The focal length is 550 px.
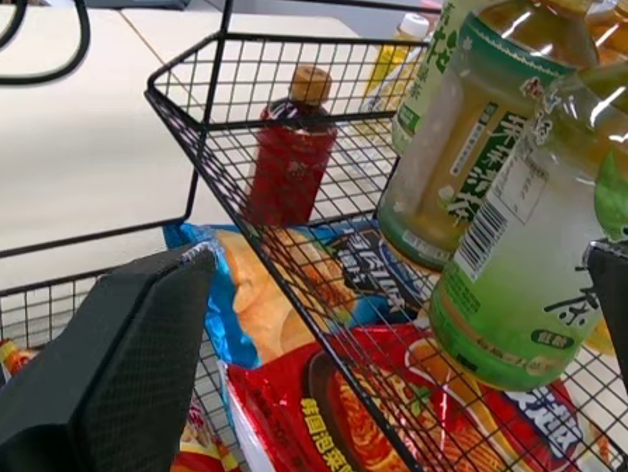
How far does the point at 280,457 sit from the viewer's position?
10.39 inches

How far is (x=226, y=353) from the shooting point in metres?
0.313

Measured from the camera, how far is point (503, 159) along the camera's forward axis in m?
0.209

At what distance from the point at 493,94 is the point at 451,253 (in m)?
0.074

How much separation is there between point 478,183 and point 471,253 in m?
0.036

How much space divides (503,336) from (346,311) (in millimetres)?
144

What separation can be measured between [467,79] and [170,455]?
0.172 m

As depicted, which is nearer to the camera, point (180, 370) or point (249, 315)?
point (180, 370)

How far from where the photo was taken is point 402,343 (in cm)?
29.8

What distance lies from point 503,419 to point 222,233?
190mm

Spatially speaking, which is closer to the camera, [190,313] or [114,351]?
[114,351]

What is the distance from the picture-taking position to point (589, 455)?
0.302 meters

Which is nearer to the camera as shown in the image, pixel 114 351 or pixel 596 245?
pixel 114 351

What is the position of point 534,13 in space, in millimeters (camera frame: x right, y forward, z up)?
(82, 193, 83)

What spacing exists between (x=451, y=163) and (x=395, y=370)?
122 mm

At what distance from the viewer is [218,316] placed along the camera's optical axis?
1.066 feet

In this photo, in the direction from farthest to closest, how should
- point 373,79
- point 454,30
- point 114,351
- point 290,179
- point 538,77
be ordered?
point 373,79
point 290,179
point 454,30
point 538,77
point 114,351

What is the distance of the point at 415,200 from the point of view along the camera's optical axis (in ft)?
0.785

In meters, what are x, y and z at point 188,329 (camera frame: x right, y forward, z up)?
(-0.020, 0.091, -0.015)

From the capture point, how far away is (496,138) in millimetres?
205

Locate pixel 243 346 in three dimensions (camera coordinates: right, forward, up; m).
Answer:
(-0.037, 0.305, -0.060)

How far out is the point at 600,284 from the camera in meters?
0.097

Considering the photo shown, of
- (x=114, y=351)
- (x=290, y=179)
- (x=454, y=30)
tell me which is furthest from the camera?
(x=290, y=179)
